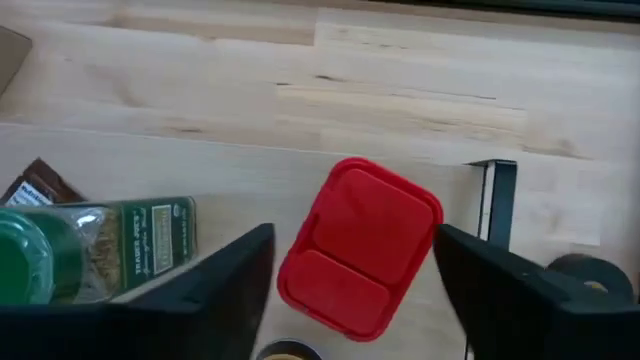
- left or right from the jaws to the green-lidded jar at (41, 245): Left.
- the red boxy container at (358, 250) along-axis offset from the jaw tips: 1.3 cm.
